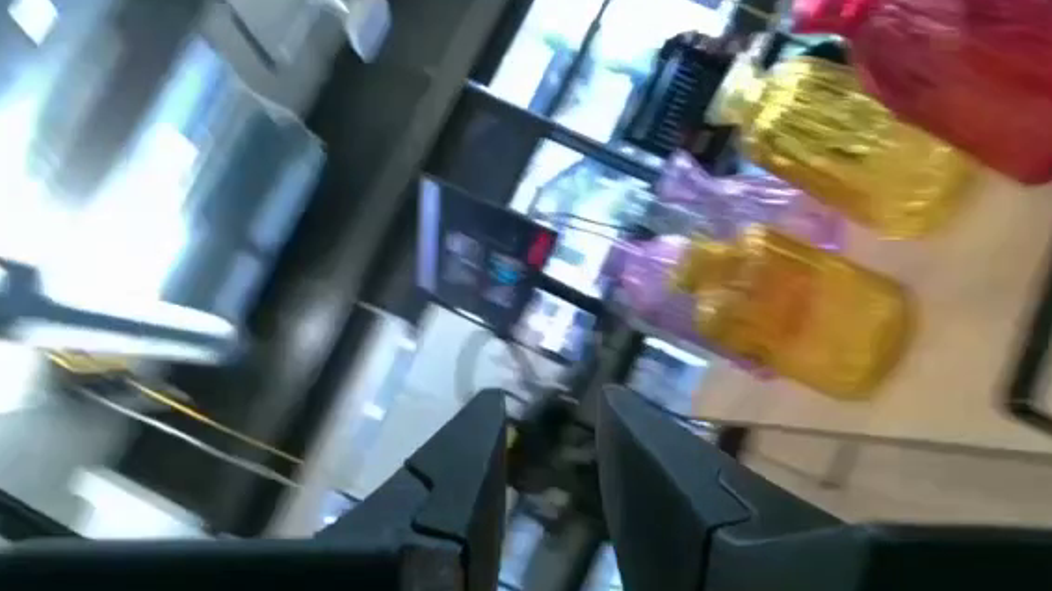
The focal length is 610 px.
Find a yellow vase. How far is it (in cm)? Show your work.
Pixel: (800, 311)
Edges: (768, 367), (815, 248)
Size in the image = √((815 − 768)² + (367 − 248)²) = 128 px
Real size ≈ 5.7 cm
Distance = focal length × real size / size in the image = 610 × 5.7 / 128 = 27.2 cm
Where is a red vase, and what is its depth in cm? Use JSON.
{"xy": [963, 38], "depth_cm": 19.9}
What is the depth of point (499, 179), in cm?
340.4
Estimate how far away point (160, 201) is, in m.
2.75
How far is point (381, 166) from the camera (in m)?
3.42
